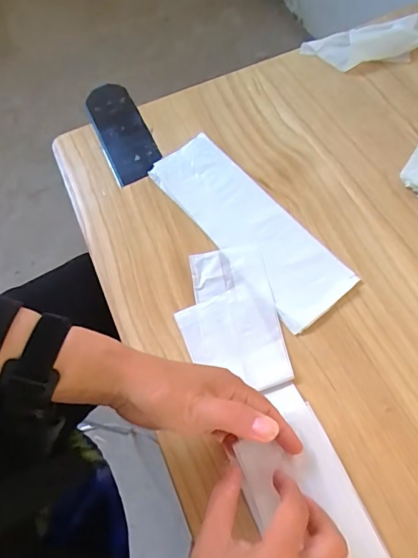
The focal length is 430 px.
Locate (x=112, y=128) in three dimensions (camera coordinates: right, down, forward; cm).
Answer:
(-12.6, -19.7, 54.3)

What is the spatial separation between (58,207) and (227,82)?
73.5 centimetres

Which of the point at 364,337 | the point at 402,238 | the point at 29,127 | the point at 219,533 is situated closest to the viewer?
the point at 219,533

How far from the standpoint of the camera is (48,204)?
1142 millimetres

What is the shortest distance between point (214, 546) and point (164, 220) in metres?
0.305

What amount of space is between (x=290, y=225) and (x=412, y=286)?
0.445 feet

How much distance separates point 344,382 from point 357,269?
11.5 cm

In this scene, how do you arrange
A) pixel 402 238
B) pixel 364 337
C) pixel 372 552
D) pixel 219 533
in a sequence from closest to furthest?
pixel 219 533
pixel 372 552
pixel 364 337
pixel 402 238

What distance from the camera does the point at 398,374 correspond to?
391mm

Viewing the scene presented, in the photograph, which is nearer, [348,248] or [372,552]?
[372,552]

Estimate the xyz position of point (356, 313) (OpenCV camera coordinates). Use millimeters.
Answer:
(143, 33, 416)

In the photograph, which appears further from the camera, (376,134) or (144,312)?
(376,134)

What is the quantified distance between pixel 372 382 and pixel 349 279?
0.099 metres

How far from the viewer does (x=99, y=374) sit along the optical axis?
0.291 meters

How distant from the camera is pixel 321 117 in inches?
20.59

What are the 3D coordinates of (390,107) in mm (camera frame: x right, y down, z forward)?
(229, -217, 517)

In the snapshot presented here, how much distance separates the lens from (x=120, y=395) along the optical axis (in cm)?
29.6

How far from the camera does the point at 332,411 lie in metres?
0.381

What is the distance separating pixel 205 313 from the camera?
0.424 metres

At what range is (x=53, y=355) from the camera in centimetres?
29.4

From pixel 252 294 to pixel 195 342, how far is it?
0.074 metres

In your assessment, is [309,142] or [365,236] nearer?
[365,236]

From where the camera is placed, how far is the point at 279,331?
412 mm
